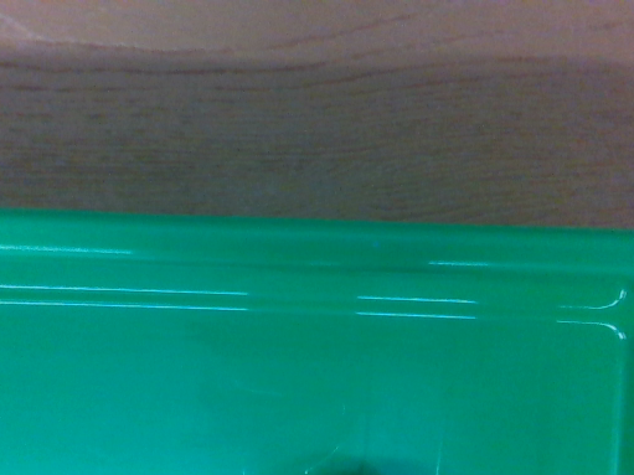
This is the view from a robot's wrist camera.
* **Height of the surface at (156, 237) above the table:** 13.4 centimetres
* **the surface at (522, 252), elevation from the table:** 13.4 centimetres
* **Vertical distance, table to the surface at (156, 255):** 13.4 centimetres
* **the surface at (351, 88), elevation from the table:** 0.0 centimetres
